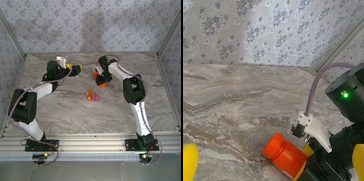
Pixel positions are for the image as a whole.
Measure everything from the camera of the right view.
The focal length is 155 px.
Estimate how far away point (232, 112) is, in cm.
33.7
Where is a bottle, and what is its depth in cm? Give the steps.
Location: (284, 154)
Endpoints: (276, 166), (293, 144)
Span in pixels = √((293 - 276)² + (166 - 144)²) = 28 px
True span ≈ 5.1 cm
Distance = focal length · true span / span in pixels = 155 · 5.1 / 28 = 28.2 cm
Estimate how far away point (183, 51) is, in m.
0.357
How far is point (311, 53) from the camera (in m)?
0.680
